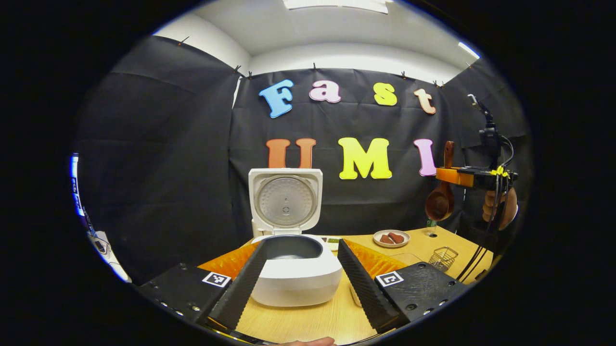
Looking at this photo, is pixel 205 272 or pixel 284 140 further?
pixel 284 140

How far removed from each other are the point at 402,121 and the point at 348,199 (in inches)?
26.69

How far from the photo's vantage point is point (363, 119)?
0.850m

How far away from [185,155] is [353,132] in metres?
0.952

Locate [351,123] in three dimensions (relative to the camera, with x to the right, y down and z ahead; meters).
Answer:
(0.266, -0.354, 0.861)

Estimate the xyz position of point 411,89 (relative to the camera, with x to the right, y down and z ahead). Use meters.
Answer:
(0.791, -0.743, 0.784)

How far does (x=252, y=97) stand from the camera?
0.923 m

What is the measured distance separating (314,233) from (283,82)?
1.165 metres

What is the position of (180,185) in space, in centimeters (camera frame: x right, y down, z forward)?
(-62.1, 5.7, 55.7)

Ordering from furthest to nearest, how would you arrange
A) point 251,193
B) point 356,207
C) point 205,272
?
point 356,207
point 251,193
point 205,272

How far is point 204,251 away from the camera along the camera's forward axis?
1.995ft

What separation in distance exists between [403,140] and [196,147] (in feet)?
3.965

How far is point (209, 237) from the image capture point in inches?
26.28

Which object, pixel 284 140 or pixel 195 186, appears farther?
pixel 284 140

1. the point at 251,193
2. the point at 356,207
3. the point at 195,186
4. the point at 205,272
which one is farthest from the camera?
the point at 356,207

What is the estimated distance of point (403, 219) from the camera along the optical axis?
31.16 inches

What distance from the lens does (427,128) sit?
0.767 m

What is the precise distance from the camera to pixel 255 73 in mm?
955

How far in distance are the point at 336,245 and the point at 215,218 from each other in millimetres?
670

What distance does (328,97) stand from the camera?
87.7 cm

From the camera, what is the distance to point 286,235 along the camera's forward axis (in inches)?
17.67

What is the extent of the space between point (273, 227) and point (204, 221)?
1.652ft

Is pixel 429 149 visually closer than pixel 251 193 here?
No
